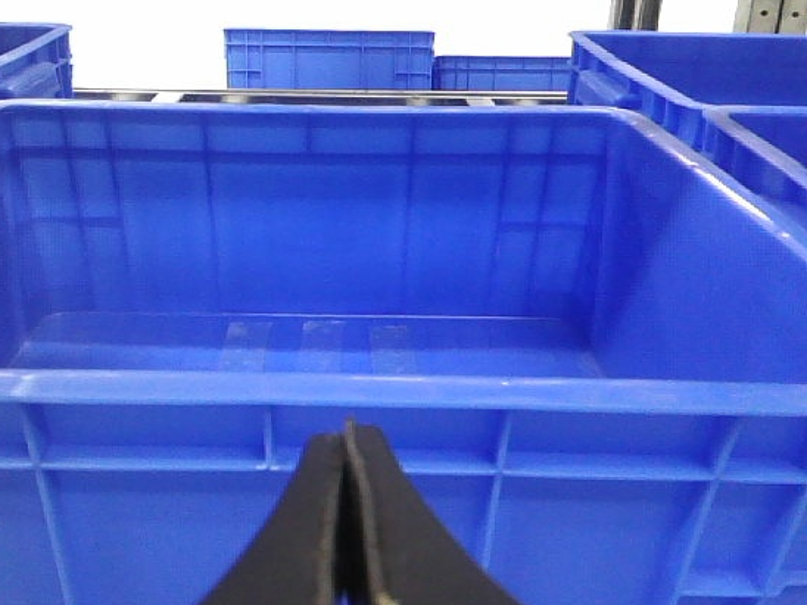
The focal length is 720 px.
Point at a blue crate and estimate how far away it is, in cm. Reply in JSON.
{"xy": [265, 56], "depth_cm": 135.7}
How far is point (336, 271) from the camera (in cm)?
51.3
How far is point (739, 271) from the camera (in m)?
0.321
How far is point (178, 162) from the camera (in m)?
0.479
